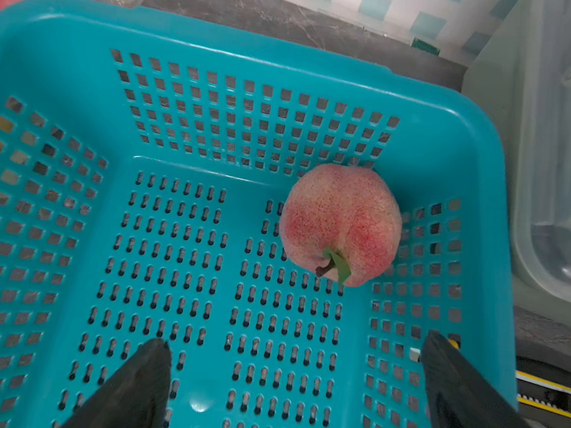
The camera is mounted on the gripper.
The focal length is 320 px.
Seen in this image, does the teal basket at (40, 26) lie right or left of the gripper?
a: right
b: left
b

To reach the peach, which way would the teal basket at (40, 26) need to slide across the image, right or left?
a: left
b: right
b

Judging by the image, which way, down or up, should the peach go to reach the teal basket at (40, 26)?
a: down
b: up
b

